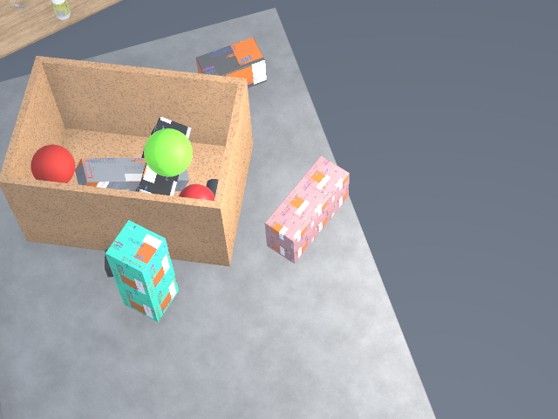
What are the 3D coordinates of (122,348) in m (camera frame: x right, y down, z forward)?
(-0.274, 0.243, 2.071)

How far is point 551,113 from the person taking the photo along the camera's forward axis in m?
3.294

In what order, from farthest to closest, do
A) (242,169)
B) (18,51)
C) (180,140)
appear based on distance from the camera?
1. (18,51)
2. (242,169)
3. (180,140)

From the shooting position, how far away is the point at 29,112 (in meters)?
2.064

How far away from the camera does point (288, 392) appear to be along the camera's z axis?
202.2 cm

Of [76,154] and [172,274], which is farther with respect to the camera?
[76,154]

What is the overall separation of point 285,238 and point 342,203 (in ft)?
0.551

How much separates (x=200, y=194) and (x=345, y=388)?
42.6cm

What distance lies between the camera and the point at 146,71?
6.827 feet

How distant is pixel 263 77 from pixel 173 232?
424mm

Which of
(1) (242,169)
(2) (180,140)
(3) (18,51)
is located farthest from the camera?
(3) (18,51)

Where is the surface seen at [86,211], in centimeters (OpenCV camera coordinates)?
(-33.0, 0.4, 203.2)

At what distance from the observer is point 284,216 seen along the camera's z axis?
6.828 ft

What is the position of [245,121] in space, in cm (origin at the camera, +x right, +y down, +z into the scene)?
(-6.0, -15.7, 211.5)

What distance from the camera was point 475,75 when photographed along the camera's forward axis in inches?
132.37

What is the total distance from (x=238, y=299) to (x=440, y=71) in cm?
148.1

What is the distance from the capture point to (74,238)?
2137mm

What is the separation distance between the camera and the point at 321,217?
6.958 feet

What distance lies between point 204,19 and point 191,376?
1.678m

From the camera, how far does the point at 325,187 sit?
6.909 feet

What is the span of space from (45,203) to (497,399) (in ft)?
4.489

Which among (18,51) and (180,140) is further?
(18,51)

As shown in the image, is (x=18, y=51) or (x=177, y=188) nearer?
(x=177, y=188)
